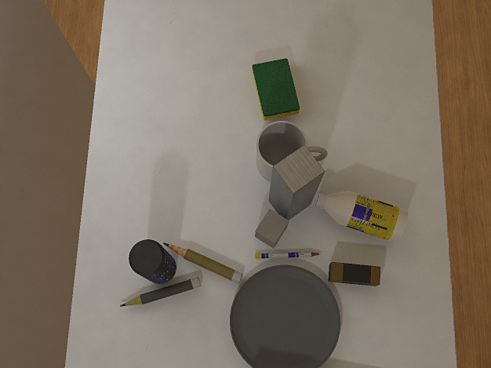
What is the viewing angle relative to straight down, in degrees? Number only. 15
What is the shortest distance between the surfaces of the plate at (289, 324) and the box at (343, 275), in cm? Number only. 0.7
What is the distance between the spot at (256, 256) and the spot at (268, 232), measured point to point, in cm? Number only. 6.0
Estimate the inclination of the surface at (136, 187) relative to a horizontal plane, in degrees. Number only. 0
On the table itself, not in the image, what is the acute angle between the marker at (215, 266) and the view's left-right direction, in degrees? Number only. 25
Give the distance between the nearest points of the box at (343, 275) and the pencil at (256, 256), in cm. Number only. 2.0
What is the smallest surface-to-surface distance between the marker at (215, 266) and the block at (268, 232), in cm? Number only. 6.3
